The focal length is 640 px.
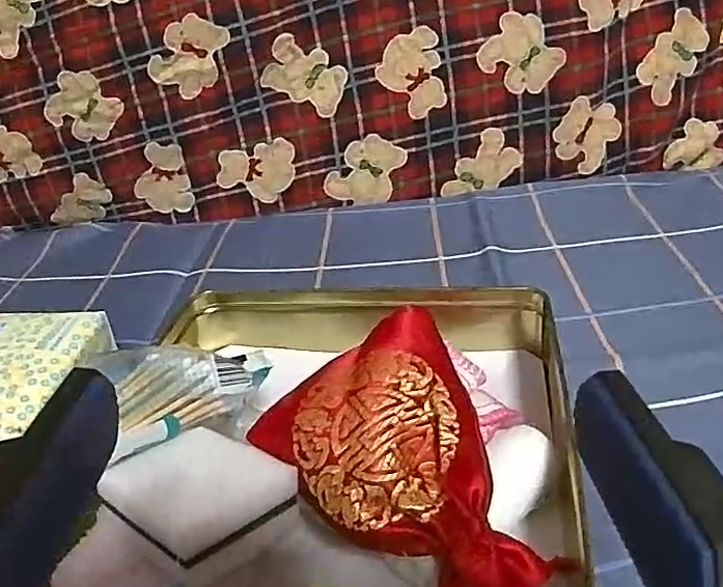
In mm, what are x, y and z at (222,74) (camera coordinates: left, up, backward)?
(116, 181, -499)

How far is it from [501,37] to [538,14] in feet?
0.125

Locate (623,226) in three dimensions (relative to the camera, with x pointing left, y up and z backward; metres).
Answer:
(-0.207, 0.048, -0.471)

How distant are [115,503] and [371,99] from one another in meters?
0.405

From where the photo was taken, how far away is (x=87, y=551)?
21.5cm

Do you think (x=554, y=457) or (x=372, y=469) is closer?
(x=372, y=469)

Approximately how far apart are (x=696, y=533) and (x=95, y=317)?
1.083ft

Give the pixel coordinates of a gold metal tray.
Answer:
[576,577]

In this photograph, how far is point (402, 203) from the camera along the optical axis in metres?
0.560

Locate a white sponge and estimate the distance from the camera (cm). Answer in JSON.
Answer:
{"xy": [197, 488], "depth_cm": 21.2}

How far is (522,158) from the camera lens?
547 millimetres

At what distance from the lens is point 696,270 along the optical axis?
0.406 meters

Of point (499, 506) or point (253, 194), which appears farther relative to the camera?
point (253, 194)

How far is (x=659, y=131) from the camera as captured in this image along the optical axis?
0.527 metres

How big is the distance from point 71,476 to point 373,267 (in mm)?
388

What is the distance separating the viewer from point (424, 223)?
1.706ft

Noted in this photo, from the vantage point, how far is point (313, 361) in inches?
14.12

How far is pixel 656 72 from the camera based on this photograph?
49.7 cm

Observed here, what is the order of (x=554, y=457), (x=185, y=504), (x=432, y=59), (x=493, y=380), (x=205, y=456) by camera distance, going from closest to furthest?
(x=185, y=504) → (x=205, y=456) → (x=554, y=457) → (x=493, y=380) → (x=432, y=59)
